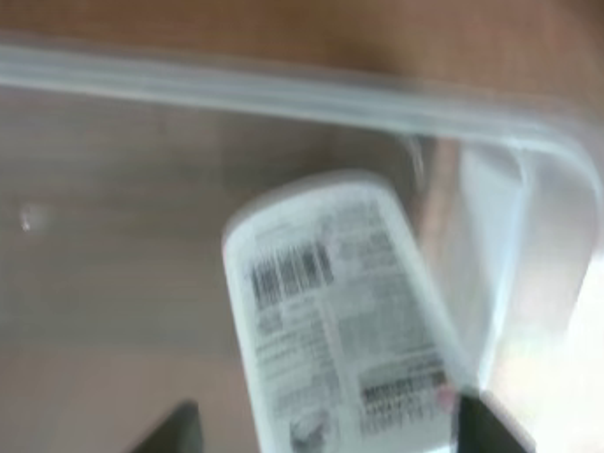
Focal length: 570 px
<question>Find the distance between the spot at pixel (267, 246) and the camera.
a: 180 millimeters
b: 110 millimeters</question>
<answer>a</answer>
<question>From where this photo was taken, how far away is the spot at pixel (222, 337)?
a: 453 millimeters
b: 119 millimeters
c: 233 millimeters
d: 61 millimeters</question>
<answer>c</answer>
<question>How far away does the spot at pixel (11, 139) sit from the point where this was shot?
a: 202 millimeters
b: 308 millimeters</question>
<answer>a</answer>
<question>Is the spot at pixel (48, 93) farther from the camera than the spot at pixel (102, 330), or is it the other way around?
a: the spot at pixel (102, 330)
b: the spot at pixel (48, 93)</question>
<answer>a</answer>
